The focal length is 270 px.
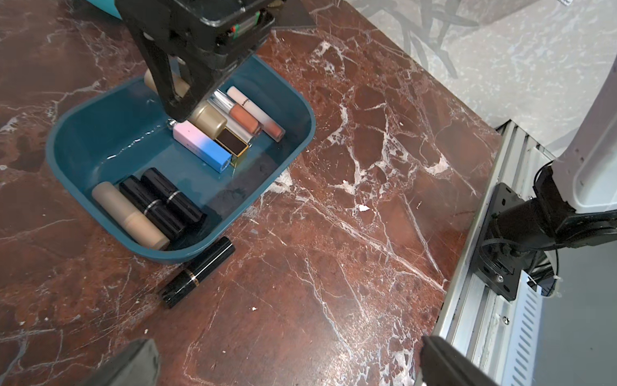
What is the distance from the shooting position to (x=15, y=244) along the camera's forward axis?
217mm

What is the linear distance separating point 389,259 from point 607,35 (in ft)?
1.78

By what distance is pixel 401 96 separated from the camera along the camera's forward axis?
54.4 cm

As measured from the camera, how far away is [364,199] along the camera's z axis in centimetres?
39.3

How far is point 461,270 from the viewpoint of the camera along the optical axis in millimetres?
401

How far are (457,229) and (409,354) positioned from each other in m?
0.20

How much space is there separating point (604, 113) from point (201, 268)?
1.263ft

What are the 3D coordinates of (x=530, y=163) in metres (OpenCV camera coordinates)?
(0.454, -0.056, 0.603)

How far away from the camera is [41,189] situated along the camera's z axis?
242 millimetres

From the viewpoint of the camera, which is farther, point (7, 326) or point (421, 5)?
point (421, 5)

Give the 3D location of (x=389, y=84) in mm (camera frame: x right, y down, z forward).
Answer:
(155, -198, 548)

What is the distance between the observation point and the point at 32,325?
0.20m

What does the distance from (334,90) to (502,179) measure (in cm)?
35.2

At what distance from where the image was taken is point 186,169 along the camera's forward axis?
0.30m

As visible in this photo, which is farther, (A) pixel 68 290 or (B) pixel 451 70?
(B) pixel 451 70

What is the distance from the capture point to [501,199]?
49.1 centimetres

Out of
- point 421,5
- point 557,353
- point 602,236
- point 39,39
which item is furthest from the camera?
point 421,5

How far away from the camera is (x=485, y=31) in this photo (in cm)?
59.5

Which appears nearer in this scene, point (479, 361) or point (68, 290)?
point (68, 290)

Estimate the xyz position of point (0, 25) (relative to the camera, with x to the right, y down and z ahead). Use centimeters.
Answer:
(-36.7, -18.6, 29.6)

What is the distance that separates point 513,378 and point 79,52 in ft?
2.16

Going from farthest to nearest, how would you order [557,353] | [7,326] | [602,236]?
[557,353] → [602,236] → [7,326]

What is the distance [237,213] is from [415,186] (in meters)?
0.31
